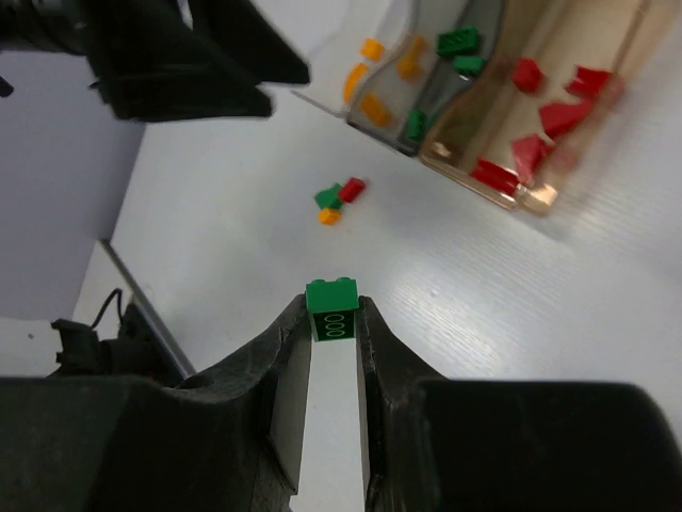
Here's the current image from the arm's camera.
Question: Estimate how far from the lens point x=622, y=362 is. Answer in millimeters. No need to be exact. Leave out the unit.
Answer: 260

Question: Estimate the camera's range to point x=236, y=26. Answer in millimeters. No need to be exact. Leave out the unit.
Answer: 243

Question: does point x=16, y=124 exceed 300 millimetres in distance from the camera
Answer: yes

